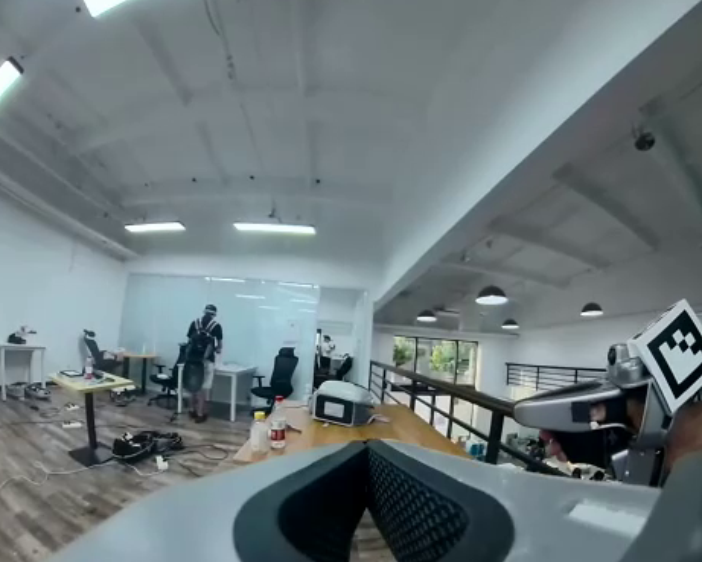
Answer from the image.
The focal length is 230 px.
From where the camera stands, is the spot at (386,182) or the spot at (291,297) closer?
spot at (386,182)
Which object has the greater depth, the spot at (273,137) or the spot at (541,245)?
spot at (541,245)
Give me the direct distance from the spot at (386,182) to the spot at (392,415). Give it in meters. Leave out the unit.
3.38
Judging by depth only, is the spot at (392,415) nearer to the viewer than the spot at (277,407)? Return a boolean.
false
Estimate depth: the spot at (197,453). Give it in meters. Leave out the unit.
1.74
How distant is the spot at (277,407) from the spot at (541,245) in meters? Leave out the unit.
5.23
